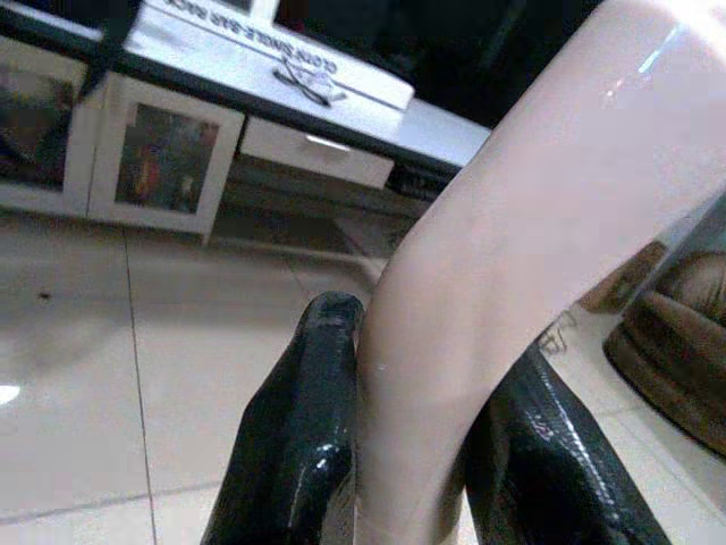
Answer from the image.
Prompt: Find the depth of the pale handle at (500, 260). Measure in centimeters. Format: JSON
Response: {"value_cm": 5.8}

Prompt: Measure the straight-line distance from the surface at (604, 199) to the pale handle at (500, 260). Measure in centimeters. Format: JSON
Response: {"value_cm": 1.5}

Prompt: Quick one: the surface at (452, 223) or the surface at (376, 114), which is farther out from the camera? Format: JSON
Response: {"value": "surface at (376, 114)"}

